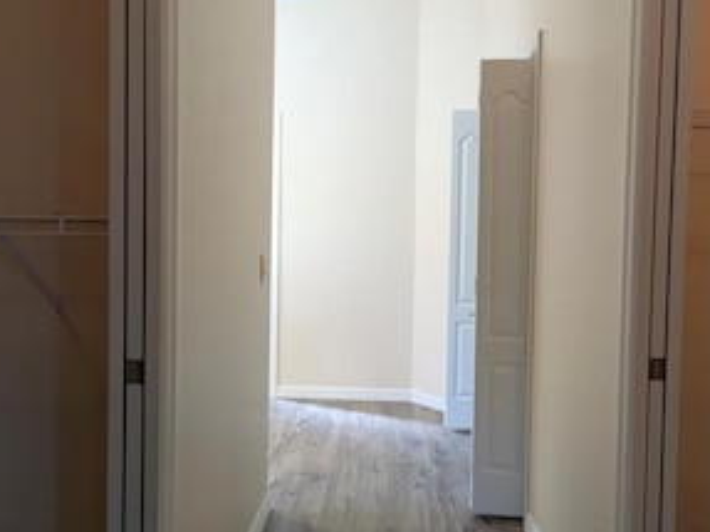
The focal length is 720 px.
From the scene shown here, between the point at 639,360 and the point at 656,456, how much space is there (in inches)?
10.0

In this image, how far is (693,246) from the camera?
2857mm

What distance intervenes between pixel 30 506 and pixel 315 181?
10.9 feet

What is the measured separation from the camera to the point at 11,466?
247 centimetres

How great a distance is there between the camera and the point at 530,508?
317 cm

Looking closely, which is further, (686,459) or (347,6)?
(347,6)

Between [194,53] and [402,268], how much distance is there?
3.60 metres

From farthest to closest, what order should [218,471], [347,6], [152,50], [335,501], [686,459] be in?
[347,6] → [335,501] → [686,459] → [218,471] → [152,50]

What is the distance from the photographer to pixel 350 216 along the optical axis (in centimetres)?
538

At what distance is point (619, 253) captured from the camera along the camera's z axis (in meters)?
1.88

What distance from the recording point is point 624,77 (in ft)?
6.12

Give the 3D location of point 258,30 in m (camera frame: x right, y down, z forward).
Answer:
(-0.37, -0.92, 2.84)

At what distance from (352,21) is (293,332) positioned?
236cm

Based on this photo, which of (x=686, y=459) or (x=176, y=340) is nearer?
(x=176, y=340)

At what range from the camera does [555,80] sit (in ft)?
9.13

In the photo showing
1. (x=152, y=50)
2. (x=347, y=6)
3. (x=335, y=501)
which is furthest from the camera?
(x=347, y=6)

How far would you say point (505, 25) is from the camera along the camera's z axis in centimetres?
395

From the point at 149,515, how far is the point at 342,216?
376 centimetres

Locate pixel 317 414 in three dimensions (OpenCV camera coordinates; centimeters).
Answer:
(-25, 104, 515)

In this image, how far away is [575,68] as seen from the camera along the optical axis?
2448mm

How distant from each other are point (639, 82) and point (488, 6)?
3.13 meters

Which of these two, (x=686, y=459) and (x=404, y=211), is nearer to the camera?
(x=686, y=459)

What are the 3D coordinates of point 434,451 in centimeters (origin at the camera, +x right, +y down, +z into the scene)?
(48, 110, 433)
